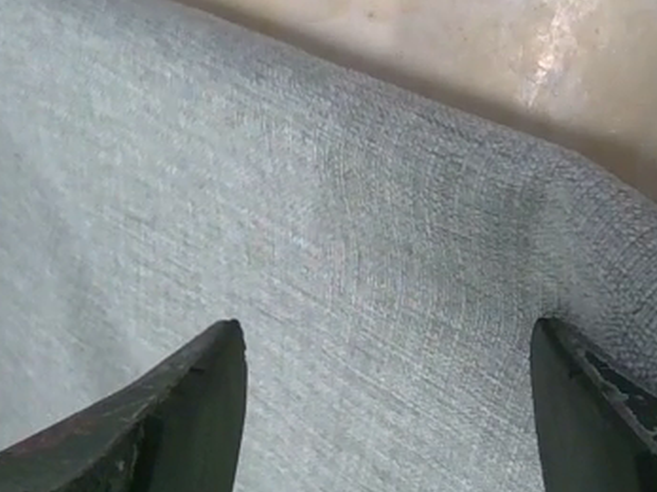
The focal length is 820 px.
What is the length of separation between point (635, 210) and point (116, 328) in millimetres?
179

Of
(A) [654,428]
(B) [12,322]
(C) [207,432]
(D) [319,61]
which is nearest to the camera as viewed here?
(A) [654,428]

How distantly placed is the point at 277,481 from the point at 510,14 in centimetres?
13.8

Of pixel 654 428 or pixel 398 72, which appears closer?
pixel 654 428

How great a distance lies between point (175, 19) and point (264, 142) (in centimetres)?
4.1

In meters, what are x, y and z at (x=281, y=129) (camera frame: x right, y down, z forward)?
(-0.010, -0.026, 0.180)

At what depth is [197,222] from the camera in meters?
0.215

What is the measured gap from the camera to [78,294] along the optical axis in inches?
10.82

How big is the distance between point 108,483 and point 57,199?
20.1 cm

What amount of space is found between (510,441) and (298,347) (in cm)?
6.1

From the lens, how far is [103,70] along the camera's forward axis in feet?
0.739

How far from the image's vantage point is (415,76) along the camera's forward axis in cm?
15.6

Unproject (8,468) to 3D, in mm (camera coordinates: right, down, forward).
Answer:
(-32, 23, 87)

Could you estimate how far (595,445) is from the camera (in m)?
0.101

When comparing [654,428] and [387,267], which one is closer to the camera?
[654,428]

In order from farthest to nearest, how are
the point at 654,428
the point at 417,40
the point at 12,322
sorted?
the point at 12,322
the point at 417,40
the point at 654,428

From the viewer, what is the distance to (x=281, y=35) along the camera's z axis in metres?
0.181

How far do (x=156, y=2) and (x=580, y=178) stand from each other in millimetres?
124

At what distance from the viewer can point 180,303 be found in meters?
0.231

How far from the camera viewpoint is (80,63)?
0.764 feet

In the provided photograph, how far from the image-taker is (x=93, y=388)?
0.282 m

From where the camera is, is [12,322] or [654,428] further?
[12,322]

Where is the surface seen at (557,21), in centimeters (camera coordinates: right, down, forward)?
(3.8, -3.7, 13.2)
